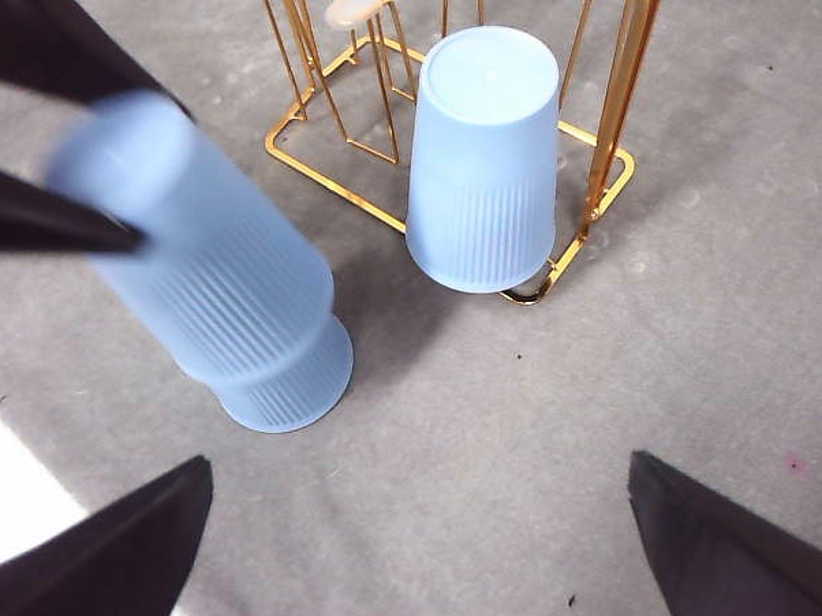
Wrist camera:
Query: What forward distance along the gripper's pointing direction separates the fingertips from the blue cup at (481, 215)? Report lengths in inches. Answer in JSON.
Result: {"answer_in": 5.9}
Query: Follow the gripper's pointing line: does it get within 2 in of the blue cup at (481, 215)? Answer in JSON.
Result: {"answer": true}
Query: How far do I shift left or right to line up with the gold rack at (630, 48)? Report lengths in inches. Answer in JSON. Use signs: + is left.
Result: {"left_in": -3.5}
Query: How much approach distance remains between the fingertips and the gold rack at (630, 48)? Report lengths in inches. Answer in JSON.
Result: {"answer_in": 7.2}
